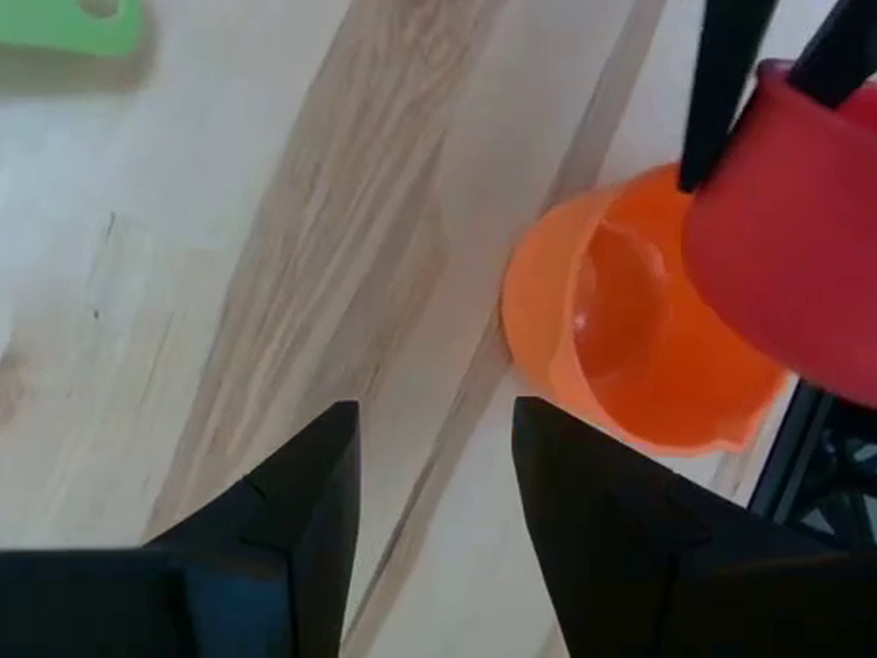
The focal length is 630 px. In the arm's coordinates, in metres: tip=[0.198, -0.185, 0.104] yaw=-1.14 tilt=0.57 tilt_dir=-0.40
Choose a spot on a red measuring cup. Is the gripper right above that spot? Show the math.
Red measuring cup: at (854, 254)
Spot straight below the gripper: (282, 387)
Offset right in the picture ≈ 0.073 m
Offset up in the picture ≈ 0.030 m
Picture right, in the arm's axes = (cos(yaw), sin(yaw)) = (cos(-1.14), sin(-1.14)) = (0.418, -0.909)
Picture up, in the arm's axes = (-sin(yaw), cos(yaw)) = (0.909, 0.418)
Move = offset right × picture right + offset up × picture up = 0.073 × (0.418, -0.909) + 0.030 × (0.909, 0.418) = (0.058, -0.054) m
New position = tip + move = (0.198, -0.185) + (0.058, -0.054) = (0.256, -0.239) m
Distance to move = √(0.058² + (-0.054)²) = 0.079 m
Lined up (within 0.02 m)? 0.079 ≥ 0.02, so no
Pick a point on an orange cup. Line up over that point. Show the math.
Orange cup: at (616, 341)
Spot straight below the gripper: (282, 387)
Offset right in the picture ≈ 0.125 m
Offset up in the picture ≈ 0.013 m
Picture right, in the arm's axes = (cos(yaw), sin(yaw)) = (cos(-1.14), sin(-1.14)) = (0.418, -0.909)
Picture up, in the arm's axes = (-sin(yaw), cos(yaw)) = (0.909, 0.418)
Move = offset right × picture right + offset up × picture up = 0.125 × (0.418, -0.909) + 0.013 × (0.909, 0.418) = (0.064, -0.108) m
New position = tip + move = (0.198, -0.185) + (0.064, -0.108) = (0.262, -0.293) m
Distance to move = √(0.064² + (-0.108)²) = 0.126 m
Already lined up (within 0.02 m)? 0.126 ≥ 0.02, so no
